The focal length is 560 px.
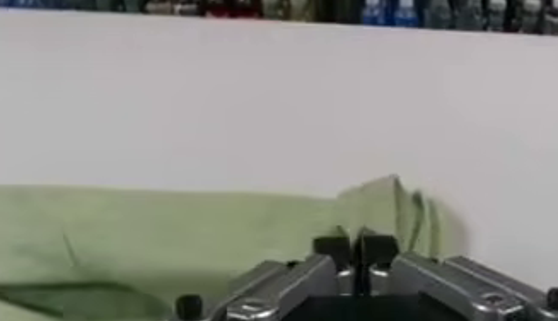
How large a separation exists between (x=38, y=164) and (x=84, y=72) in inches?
5.99

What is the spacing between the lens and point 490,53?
0.554 meters

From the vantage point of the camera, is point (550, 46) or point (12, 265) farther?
point (550, 46)

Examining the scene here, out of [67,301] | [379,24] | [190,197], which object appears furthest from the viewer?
[379,24]

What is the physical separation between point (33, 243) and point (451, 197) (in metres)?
0.274

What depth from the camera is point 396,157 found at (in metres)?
0.424

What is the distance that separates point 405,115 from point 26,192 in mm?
295

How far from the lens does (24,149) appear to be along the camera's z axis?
46.2 centimetres

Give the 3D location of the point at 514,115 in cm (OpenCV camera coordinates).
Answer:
(20.4, -3.9, 46.1)

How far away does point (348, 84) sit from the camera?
517mm

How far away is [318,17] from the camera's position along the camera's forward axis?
1.340 meters

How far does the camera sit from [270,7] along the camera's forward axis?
1397 millimetres

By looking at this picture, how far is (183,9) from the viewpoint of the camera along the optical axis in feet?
4.688

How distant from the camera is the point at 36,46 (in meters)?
0.620

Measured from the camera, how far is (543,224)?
357 mm

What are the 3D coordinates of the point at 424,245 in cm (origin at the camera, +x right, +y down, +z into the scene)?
(9.0, 5.1, 33.9)

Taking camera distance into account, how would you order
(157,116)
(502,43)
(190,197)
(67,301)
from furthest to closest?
1. (502,43)
2. (157,116)
3. (190,197)
4. (67,301)

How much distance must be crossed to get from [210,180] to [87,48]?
0.282m

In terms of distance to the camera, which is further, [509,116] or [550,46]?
[550,46]

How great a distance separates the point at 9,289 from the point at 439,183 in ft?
0.920

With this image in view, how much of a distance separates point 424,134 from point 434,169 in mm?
48

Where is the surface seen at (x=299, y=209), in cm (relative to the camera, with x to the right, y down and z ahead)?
(1.5, 3.2, 37.6)

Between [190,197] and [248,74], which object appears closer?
[190,197]
